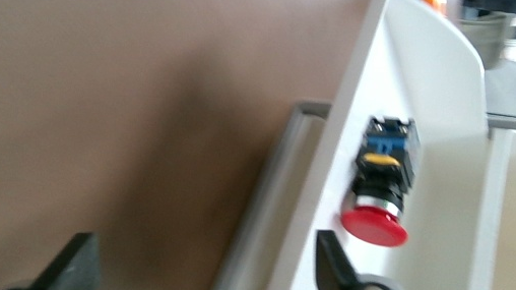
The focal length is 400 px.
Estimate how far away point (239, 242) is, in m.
0.404
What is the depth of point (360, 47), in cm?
25.6
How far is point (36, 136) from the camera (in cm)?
23.7
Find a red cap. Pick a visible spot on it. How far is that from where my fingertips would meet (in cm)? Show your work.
Where the fingertips would meet: at (208, 242), depth ≈ 16.4 cm
Red cap: at (373, 225), depth ≈ 23.8 cm
Forward = object depth - fingertip depth = 23.8 - 16.4 = 7.4 cm
Right of the fingertips ≈ 9.6 cm
Down from the fingertips ≈ 1.8 cm
Total distance = √(forward² + right² + down²) = √(7.4² + 9.6² + 1.8²) = 12.3 cm
